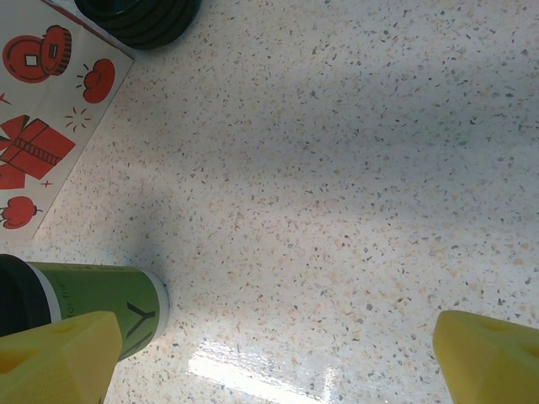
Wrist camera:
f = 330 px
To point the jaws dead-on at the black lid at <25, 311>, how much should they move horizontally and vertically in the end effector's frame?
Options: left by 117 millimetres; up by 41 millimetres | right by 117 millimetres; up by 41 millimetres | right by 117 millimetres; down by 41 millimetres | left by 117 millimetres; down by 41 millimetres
left by 117 millimetres; down by 41 millimetres
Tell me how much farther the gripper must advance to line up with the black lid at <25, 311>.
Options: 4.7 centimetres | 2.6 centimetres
4.7 centimetres
